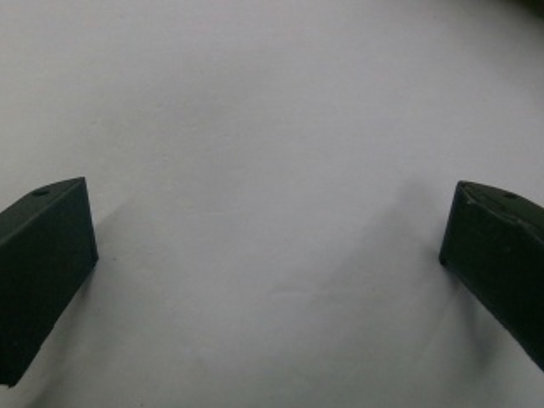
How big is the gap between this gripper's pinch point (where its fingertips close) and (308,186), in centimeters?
1.4

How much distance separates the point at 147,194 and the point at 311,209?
0.155 feet

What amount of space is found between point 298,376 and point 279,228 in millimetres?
38

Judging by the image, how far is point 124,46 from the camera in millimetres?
125

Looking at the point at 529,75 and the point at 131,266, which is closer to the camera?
the point at 131,266

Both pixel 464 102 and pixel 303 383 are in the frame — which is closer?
pixel 303 383

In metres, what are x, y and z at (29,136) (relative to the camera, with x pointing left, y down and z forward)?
(0.074, -0.021, 0.107)

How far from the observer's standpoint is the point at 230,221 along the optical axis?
4.04 inches

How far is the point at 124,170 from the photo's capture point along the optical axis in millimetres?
106

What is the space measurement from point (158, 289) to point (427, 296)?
0.229 ft

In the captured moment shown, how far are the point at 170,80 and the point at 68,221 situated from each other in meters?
0.066

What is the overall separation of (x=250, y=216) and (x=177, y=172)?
0.084 feet

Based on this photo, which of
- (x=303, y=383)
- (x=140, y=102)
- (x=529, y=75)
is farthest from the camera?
(x=529, y=75)

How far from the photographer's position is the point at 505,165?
12.0 cm

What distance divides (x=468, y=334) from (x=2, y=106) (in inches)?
5.91

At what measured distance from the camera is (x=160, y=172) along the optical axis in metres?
0.107

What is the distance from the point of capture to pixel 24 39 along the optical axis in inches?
4.81

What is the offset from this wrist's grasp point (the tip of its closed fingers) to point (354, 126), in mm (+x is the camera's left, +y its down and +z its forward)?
(-29, -20, 13)

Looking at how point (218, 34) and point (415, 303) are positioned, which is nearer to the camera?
point (415, 303)

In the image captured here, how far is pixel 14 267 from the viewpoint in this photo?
5.7cm

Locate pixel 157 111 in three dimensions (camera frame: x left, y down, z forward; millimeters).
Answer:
(37, -30, 115)

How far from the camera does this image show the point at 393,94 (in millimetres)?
128

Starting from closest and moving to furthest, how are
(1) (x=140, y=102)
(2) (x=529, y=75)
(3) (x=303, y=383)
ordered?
1. (3) (x=303, y=383)
2. (1) (x=140, y=102)
3. (2) (x=529, y=75)

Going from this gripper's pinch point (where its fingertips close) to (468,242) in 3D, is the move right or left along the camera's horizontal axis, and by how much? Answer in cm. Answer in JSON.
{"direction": "right", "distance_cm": 4.5}

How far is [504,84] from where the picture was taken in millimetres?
134

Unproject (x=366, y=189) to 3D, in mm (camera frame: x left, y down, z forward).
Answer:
(-28, -4, 111)

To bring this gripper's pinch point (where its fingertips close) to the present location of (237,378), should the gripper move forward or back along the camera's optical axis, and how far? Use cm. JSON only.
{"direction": "back", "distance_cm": 2.1}
